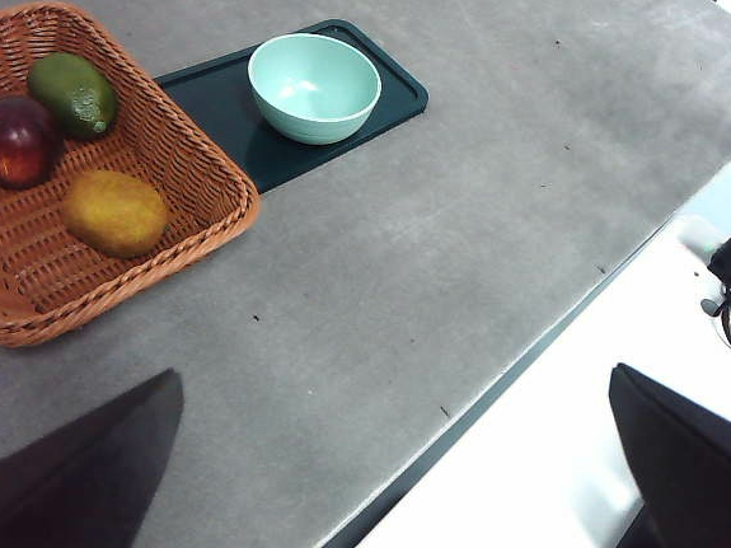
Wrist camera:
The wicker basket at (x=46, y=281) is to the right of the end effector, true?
nope
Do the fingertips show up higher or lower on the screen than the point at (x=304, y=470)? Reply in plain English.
In the image, the fingertips appear higher than the point at (x=304, y=470).
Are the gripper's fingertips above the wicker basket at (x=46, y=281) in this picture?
Nope.
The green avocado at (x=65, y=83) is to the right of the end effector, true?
nope
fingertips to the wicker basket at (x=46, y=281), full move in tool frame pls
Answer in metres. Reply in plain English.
Using the gripper's own axes, the move from the fingertips to the wicker basket at (x=46, y=281) is 0.251 metres to the left, 0.098 metres down and 0.271 metres forward.
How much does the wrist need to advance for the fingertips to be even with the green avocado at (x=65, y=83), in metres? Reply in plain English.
The fingertips would draw level with the green avocado at (x=65, y=83) after a forward move of 0.359 metres.
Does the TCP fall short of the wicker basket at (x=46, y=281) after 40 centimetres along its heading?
nope
